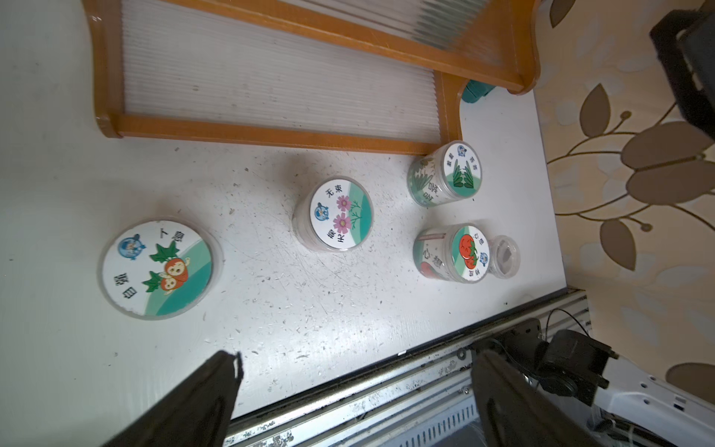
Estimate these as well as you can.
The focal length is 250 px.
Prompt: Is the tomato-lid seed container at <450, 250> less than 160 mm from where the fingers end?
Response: no

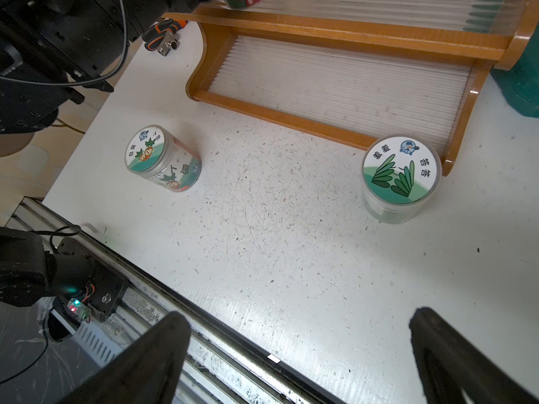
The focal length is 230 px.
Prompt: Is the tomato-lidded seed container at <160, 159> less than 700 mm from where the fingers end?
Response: yes

